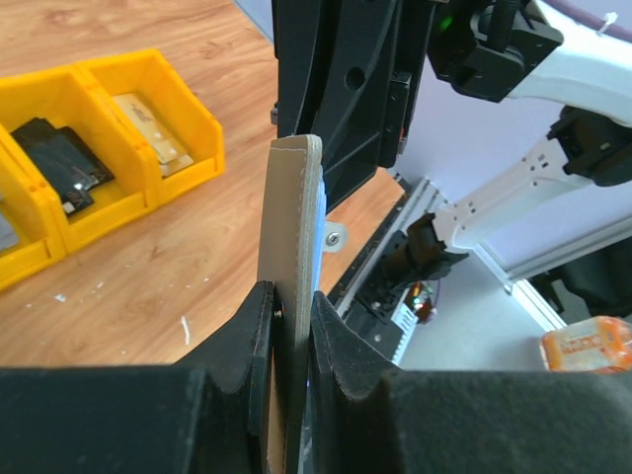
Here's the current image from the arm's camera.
1. Quick sanity check: the spot at pixel (189, 125) more than 30 cm out from the camera?
(A) Yes
(B) No
A
2. Range to the spot at pixel (453, 306)?
(A) 37.5 cm
(B) 81.4 cm
(C) 177.0 cm
B
3. Estimate the camera's range to the spot at pixel (180, 141).
(A) 93.9 cm
(B) 59.2 cm
(C) 148.9 cm
B
4. I need to know: is the spot at pixel (334, 287) nearer the camera than the spot at pixel (72, 138) is?
(A) No
(B) Yes
A
5. At what distance from the camera does the spot at pixel (213, 258) appear?
(A) 38.9 cm
(B) 55.4 cm
B
6. distance from camera to the spot at pixel (446, 222)?
(A) 18.9 cm
(B) 61.2 cm
(C) 34.0 cm
B
